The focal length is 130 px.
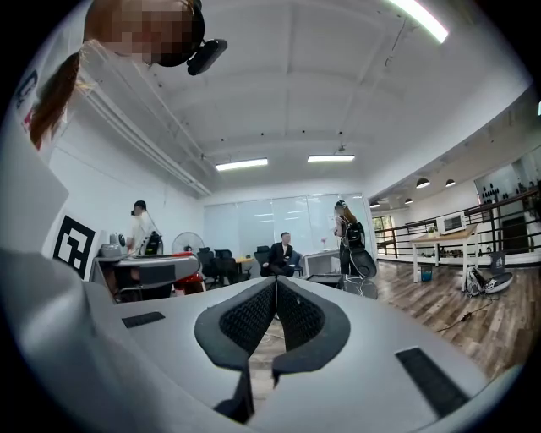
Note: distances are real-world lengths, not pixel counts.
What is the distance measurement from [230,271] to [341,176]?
168.69 inches

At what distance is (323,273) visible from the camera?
3408mm

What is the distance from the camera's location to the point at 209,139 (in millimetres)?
2883

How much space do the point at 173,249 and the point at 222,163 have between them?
235.5 centimetres

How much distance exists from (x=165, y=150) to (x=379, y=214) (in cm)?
838.4

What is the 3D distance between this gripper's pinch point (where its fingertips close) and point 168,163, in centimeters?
321.9

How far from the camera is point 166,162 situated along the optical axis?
2.047 metres

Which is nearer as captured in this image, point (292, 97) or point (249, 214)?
point (292, 97)

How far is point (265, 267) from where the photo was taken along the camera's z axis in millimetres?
2561

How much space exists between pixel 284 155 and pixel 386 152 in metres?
3.026

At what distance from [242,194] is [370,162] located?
169.11 inches

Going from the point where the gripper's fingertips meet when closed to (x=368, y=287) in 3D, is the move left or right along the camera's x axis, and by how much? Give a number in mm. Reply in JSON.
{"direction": "right", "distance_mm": 606}

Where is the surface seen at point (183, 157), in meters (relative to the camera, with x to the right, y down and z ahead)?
(-2.645, -1.693, 3.036)

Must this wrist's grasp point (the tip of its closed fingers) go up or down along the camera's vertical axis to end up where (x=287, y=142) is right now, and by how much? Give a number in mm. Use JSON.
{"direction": "up", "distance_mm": 1966}

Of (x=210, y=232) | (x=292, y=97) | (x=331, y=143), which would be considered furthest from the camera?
(x=210, y=232)

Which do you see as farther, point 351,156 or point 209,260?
point 209,260

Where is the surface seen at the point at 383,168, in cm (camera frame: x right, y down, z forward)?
(313.8, -138.9, 294.3)

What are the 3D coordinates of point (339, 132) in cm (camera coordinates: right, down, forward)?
(176.8, -233.0, 295.4)

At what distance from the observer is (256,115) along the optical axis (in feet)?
8.003

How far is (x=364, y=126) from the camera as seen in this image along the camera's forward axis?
263.7cm

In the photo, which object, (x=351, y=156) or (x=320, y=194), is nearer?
(x=351, y=156)

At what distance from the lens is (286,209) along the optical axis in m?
3.809

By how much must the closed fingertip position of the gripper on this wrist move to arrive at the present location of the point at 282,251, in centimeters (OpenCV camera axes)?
(16.4, 71.3, 260.3)

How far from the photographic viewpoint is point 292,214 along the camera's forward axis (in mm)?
3776

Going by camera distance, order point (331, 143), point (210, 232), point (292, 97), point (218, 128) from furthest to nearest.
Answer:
point (210, 232), point (331, 143), point (218, 128), point (292, 97)

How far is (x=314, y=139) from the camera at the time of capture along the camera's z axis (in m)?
3.038

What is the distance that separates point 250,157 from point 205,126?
157.4cm
